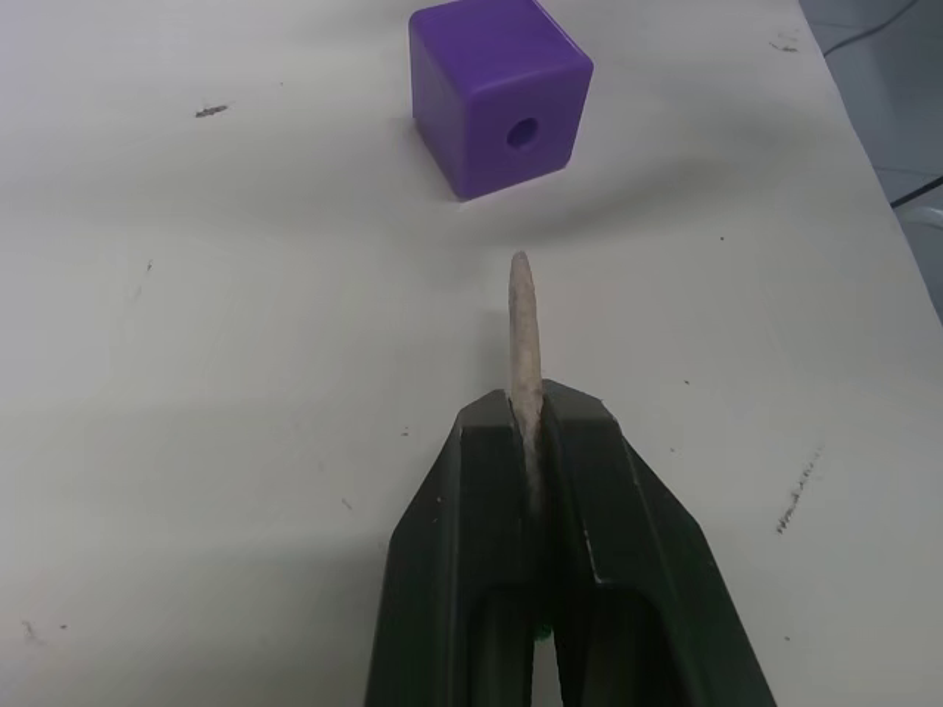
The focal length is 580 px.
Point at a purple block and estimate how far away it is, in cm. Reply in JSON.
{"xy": [500, 96], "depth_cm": 11.1}
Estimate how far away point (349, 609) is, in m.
0.087
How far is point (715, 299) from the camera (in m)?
0.118
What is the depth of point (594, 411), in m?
0.081
